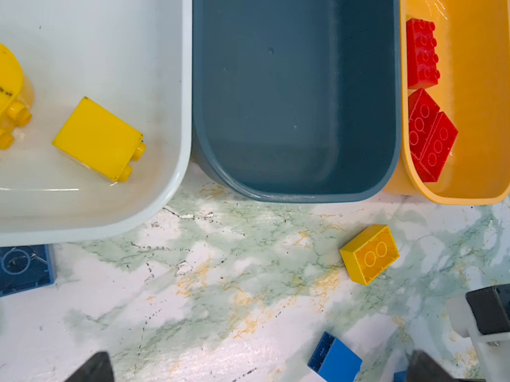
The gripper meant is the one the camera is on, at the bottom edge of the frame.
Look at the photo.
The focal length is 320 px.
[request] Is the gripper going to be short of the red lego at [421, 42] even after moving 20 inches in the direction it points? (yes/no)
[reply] No.
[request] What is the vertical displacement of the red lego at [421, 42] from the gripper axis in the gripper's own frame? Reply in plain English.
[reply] Looks like 2.4 inches up.
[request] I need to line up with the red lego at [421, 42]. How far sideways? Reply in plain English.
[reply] 6.7 inches to the right.
